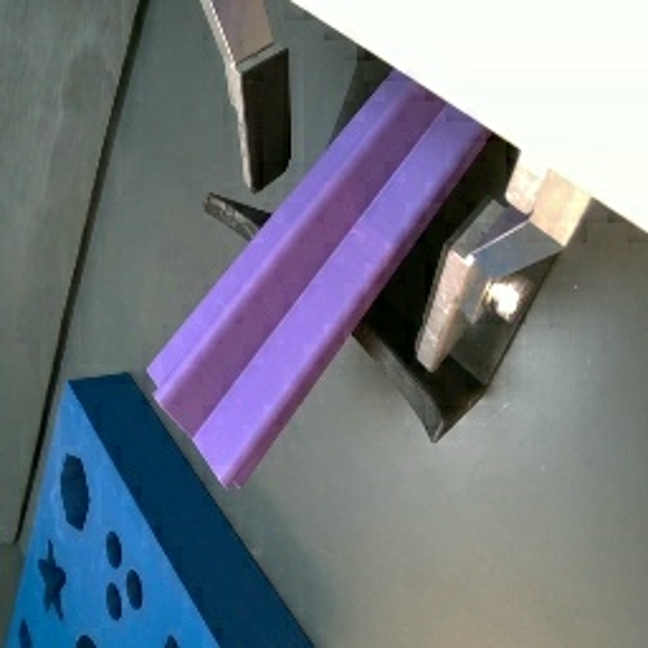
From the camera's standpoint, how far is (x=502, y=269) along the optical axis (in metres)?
0.098

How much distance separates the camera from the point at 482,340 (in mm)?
175

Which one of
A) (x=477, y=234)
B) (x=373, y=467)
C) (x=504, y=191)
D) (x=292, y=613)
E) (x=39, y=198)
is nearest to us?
(x=477, y=234)

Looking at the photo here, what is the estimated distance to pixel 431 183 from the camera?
142mm

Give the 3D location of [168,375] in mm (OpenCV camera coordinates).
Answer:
(-46, 11, 124)

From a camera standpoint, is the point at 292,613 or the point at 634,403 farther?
the point at 292,613

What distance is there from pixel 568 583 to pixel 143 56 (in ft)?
1.241

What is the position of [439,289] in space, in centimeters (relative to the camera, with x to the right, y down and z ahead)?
(3.5, -0.8, 11.5)

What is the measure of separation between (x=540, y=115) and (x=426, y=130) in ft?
0.289

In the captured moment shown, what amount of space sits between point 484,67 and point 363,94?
146mm

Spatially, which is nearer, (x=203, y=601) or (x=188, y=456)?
(x=203, y=601)

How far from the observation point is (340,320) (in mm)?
128

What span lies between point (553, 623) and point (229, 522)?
0.192m

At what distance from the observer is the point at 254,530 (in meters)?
0.259

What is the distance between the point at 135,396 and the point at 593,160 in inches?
12.73

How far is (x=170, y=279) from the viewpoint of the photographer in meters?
0.301

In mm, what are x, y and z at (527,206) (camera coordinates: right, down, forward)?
(50, -21, 93)

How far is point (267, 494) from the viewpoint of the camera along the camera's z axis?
0.829ft

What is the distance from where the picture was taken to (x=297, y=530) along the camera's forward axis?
24.0 centimetres

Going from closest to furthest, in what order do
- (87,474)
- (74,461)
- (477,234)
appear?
(477,234), (87,474), (74,461)

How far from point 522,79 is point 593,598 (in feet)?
0.549

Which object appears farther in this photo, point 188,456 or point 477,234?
point 188,456

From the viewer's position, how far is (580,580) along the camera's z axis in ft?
0.532
